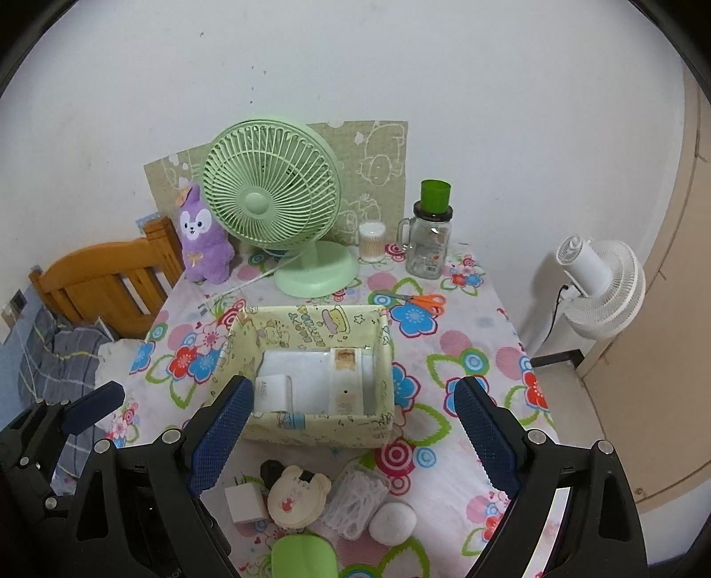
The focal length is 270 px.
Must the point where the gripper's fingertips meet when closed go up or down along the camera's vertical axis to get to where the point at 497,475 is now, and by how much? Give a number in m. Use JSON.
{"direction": "down", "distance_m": 0.018}

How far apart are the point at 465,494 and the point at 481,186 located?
59.6 cm

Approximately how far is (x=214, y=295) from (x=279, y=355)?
0.243 m

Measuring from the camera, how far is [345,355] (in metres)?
0.375

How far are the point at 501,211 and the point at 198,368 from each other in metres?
0.735

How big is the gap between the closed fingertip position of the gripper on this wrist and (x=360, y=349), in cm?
25.5

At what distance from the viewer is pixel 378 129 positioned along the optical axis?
45.7 centimetres

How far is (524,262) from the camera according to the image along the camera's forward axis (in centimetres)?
68.4

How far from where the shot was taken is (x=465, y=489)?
0.252m

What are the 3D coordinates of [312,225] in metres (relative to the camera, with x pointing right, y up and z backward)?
(-0.059, 0.112, -0.375)

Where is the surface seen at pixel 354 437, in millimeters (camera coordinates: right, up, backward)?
(1, -141, -266)

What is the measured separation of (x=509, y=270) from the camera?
2.310 ft

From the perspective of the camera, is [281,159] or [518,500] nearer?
[518,500]

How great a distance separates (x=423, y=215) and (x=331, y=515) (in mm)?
459

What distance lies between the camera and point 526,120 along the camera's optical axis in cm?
41.1

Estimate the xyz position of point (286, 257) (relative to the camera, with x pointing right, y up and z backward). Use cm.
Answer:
(-14.2, 10.0, -56.8)

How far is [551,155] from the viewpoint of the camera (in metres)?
0.459

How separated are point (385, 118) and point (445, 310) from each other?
1.264 ft

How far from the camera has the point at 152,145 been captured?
1.357 feet

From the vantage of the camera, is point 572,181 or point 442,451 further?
point 572,181

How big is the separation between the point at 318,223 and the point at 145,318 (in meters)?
0.778

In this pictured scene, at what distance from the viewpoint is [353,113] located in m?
0.432

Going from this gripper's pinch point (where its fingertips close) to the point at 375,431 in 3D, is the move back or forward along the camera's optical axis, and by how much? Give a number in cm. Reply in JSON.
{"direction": "forward", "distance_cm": 12.7}

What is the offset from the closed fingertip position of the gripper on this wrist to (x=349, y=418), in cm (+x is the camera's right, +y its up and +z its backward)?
(-0.4, -6.9, -11.0)

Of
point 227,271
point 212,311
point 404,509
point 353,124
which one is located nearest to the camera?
point 404,509

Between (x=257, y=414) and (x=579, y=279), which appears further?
(x=579, y=279)

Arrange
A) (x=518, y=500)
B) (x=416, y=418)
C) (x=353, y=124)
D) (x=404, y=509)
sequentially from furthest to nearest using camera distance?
1. (x=353, y=124)
2. (x=416, y=418)
3. (x=404, y=509)
4. (x=518, y=500)
